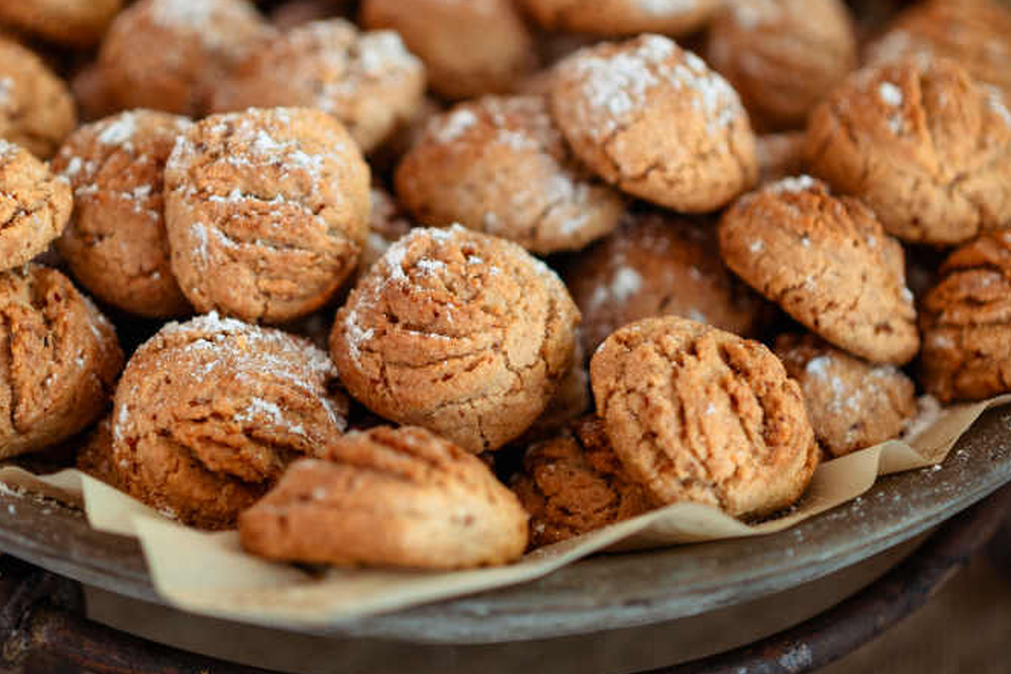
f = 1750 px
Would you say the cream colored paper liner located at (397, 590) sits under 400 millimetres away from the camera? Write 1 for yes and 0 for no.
1
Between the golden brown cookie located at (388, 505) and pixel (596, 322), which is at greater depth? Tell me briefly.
Looks like pixel (596, 322).
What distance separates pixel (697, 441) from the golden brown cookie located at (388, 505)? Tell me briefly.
Around 60 millimetres.
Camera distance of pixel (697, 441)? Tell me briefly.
Looks like 316 millimetres.
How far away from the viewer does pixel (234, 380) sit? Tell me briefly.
Around 330 millimetres.
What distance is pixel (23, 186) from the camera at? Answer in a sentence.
The camera is 341 millimetres from pixel (23, 186).
